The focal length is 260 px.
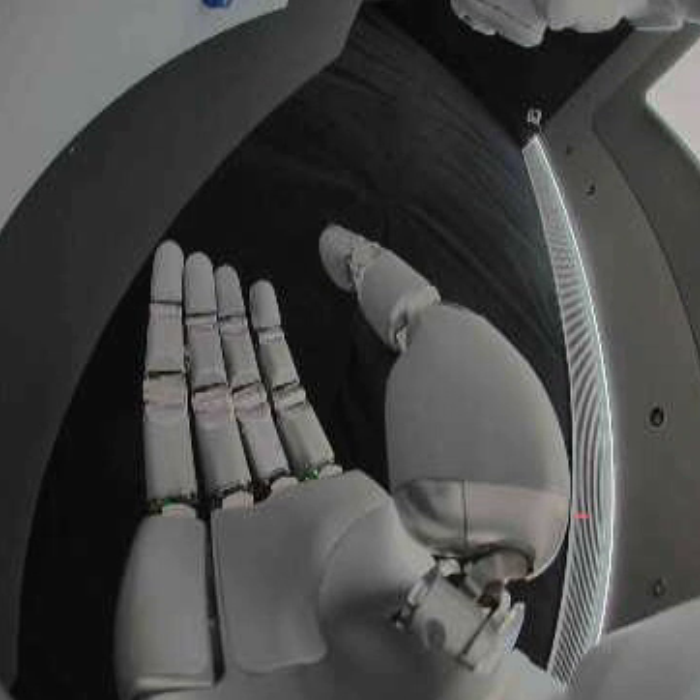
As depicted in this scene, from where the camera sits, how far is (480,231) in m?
1.143

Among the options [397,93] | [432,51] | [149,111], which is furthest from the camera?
[432,51]

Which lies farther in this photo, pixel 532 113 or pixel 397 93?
pixel 532 113

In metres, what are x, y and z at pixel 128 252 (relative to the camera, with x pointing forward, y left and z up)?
(0.207, 0.235, 0.078)

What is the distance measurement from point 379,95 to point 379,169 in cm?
50.6

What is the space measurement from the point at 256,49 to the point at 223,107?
0.247 feet

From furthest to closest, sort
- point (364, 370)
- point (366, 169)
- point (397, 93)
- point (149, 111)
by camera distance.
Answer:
1. point (397, 93)
2. point (366, 169)
3. point (364, 370)
4. point (149, 111)

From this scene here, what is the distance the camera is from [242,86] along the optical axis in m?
0.252

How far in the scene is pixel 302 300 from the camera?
666 mm

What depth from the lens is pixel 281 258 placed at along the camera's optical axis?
2.185 feet

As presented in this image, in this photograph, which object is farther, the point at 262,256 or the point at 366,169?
the point at 366,169

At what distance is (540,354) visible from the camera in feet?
3.740

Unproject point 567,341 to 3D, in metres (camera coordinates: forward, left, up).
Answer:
(1.259, -1.316, 0.015)

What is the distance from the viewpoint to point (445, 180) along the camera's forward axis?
111.7cm

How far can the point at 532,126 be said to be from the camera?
1.979 metres

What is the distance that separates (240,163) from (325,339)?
20.21 inches

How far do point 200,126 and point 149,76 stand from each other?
11.3 centimetres

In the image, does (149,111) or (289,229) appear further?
(289,229)

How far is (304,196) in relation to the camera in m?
0.744

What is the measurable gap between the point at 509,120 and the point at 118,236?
10.607 ft

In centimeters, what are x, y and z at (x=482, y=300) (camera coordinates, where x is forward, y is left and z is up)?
(100.4, -55.7, 15.9)

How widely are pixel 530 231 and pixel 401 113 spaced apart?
3.669 feet

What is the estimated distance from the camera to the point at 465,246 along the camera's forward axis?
1.047 m
